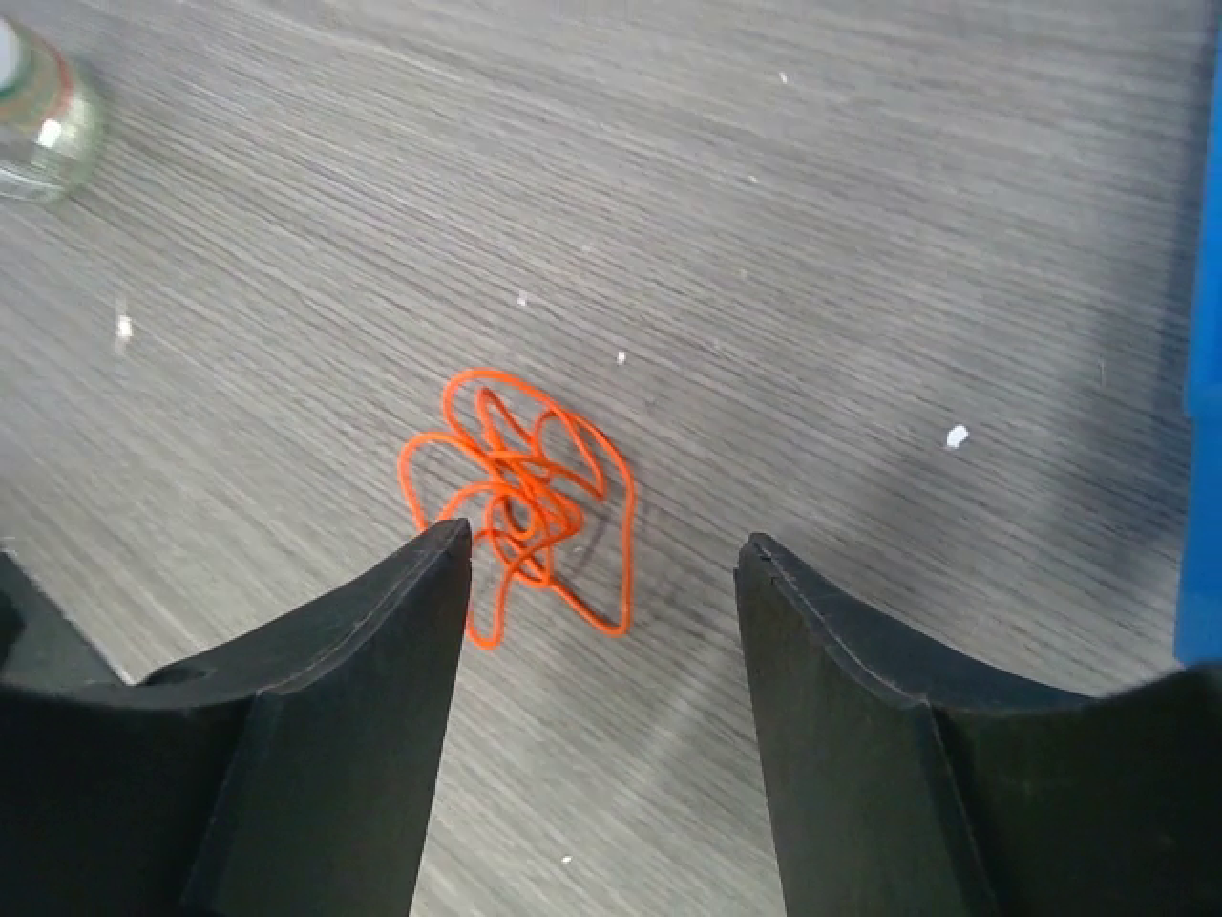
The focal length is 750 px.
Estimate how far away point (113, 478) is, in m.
0.262
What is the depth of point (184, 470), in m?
0.248
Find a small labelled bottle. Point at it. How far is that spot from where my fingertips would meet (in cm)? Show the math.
Where the fingertips would meet: at (599, 548), depth ≈ 14.9 cm
Small labelled bottle: at (48, 104), depth ≈ 26.6 cm
Ahead = object depth − fingertip depth = 26.6 − 14.9 = 11.7 cm
Right of the fingertips ≈ -20.0 cm
Down from the fingertips ≈ -14.5 cm
Straight-line distance = √(ahead² + right² + down²) = √(11.7² + (-20.0)² + (-14.5)²) = 27.3 cm
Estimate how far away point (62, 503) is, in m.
0.272
